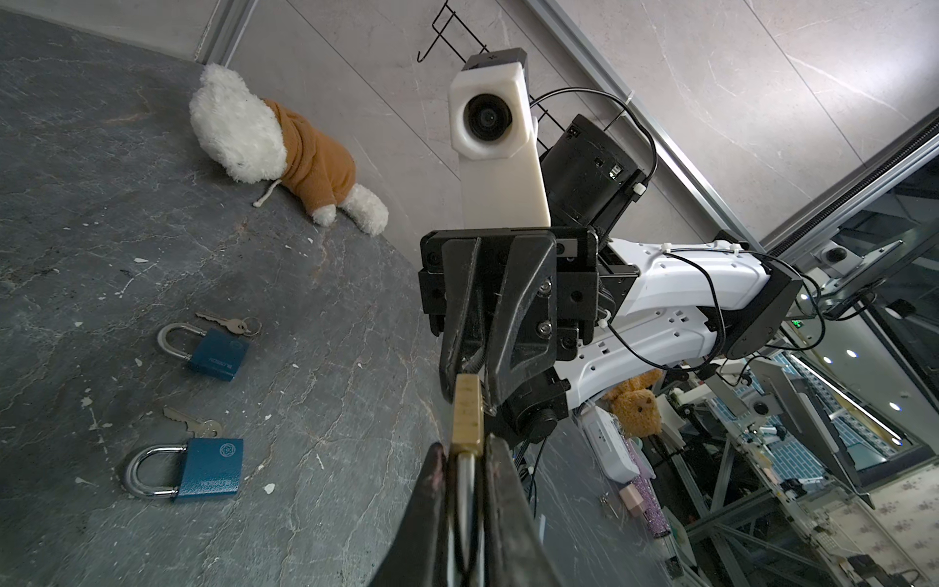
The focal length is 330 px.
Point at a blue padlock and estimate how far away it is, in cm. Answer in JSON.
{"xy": [216, 357], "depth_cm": 27.9}
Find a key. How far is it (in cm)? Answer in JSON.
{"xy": [207, 429], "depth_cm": 25.3}
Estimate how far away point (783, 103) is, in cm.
55.0
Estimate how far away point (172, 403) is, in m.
0.25
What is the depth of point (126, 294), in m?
0.27
